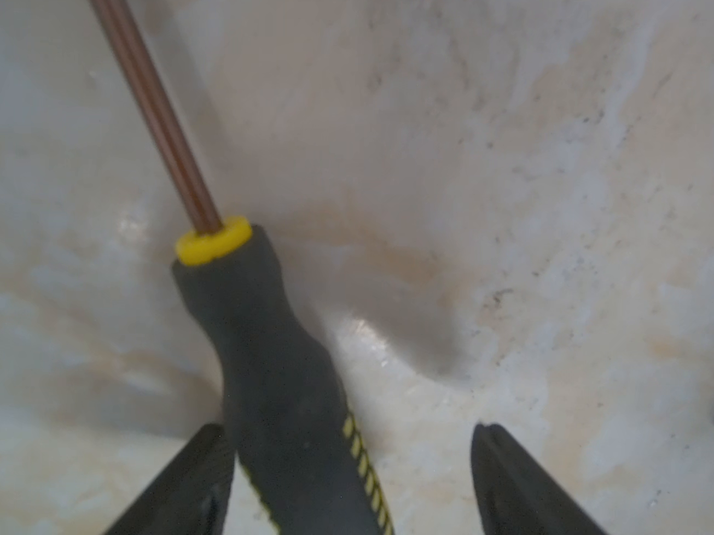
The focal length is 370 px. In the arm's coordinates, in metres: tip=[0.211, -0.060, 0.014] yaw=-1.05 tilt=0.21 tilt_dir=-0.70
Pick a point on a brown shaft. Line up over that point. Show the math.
Brown shaft: pixel (188, 176)
Where the gripper would land: (340, 433)
Error right in the image ≈ -0.028 m
Error up in the image ≈ 0.066 m
Image right, in the arm's axes = (cos(yaw), sin(yaw)) = (cos(-1.05), sin(-1.05)) = (0.498, -0.867)
Image up, in the arm's axes = (-sin(yaw), cos(yaw)) = (0.867, 0.498)
Move = error right × image right + error up × image up = -0.028 × (0.498, -0.867) + 0.066 × (0.867, 0.498) = (0.043, 0.057) m
Goal = tip + move = (0.211, -0.060) + (0.043, 0.057) = (0.254, -0.003) m
Length of the move = √(0.043² + 0.057²) = 0.071 m
Lined up already (within 0.02 m)? 0.071 ≥ 0.02, so no
